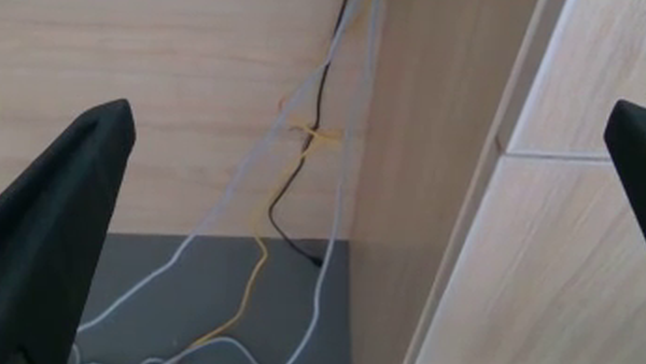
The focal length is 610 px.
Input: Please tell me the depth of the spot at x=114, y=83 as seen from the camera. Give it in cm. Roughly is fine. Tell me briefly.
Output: 98 cm or so.
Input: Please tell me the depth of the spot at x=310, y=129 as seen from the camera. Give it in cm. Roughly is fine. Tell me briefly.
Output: 104 cm or so.
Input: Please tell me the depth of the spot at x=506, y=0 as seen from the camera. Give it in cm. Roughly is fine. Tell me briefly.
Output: 35 cm or so.
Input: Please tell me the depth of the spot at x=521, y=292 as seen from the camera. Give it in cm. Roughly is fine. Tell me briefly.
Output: 46 cm or so.
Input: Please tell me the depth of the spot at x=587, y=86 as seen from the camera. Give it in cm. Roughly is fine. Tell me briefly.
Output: 30 cm or so.
